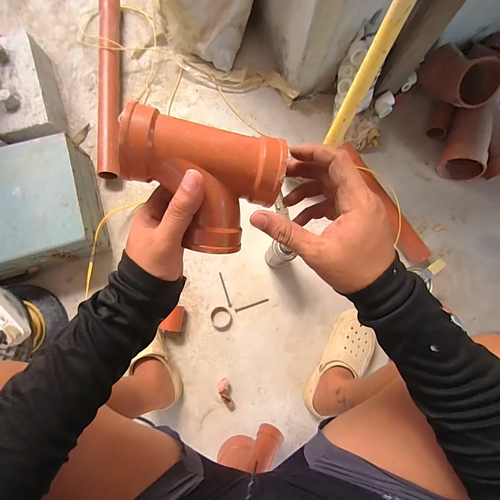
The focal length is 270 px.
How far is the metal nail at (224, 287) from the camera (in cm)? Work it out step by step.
Opposite edges: (219, 271), (230, 307)
Real size ≈ 10.8 cm
Size in pixels = √((230 - 219)² + (307 - 271)²) = 38 px
Distance from the camera = focal length · real size / size in pixels = 270 · 10.8 / 38 = 76.7 cm
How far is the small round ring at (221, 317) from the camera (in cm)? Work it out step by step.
Opposite edges: (221, 306), (221, 331)
Real size ≈ 7.0 cm
Size in pixels = 331 - 306 = 25 px
Distance from the camera = focal length · real size / size in pixels = 270 · 7.0 / 25 = 75.6 cm
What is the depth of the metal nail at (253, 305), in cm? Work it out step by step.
Opposite edges: (234, 311), (269, 299)
Real size ≈ 10.5 cm
Size in pixels = √((269 - 234)² + (311 - 299)²) = 37 px
Distance from the camera = focal length · real size / size in pixels = 270 · 10.5 / 37 = 76.6 cm
